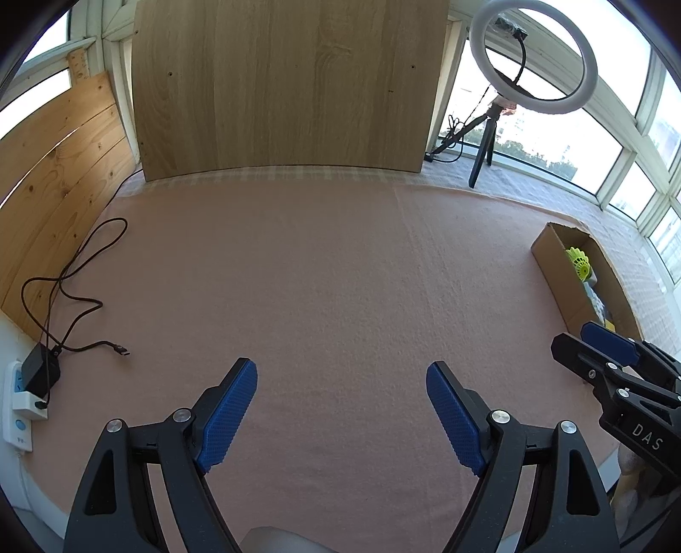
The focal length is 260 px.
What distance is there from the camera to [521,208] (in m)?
0.448

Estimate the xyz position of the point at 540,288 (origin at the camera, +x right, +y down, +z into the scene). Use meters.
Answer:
(0.308, -0.003, 0.322)

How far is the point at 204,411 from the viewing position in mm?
71

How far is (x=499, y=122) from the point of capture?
0.501m

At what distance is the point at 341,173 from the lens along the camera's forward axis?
425 mm

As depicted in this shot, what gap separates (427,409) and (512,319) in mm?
171

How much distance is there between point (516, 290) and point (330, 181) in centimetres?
33.3

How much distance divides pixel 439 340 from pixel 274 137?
0.404 m

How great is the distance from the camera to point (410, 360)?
24.5 centimetres

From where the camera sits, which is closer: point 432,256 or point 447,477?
point 447,477

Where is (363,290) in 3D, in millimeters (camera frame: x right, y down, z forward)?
(24, 1, 286)

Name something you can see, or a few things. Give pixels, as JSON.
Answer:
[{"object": "pine panel", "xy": [55, 170]}, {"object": "black cable", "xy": [72, 272]}]

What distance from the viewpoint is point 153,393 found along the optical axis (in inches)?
7.59

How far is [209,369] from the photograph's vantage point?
0.716 feet

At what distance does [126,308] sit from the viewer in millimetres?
238

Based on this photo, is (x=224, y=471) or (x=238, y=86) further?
(x=238, y=86)

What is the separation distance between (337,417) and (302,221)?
0.247 m

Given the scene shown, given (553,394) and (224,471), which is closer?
(224,471)
